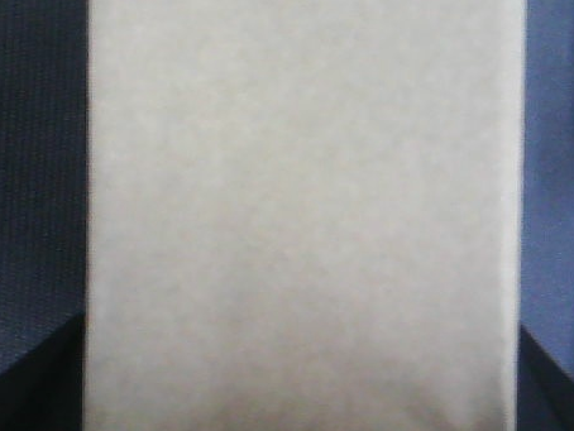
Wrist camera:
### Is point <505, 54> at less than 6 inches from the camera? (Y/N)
Y

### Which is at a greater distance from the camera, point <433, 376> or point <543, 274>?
point <543, 274>

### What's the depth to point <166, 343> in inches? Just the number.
3.2

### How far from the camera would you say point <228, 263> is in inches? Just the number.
3.3

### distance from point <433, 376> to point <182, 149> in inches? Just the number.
1.7

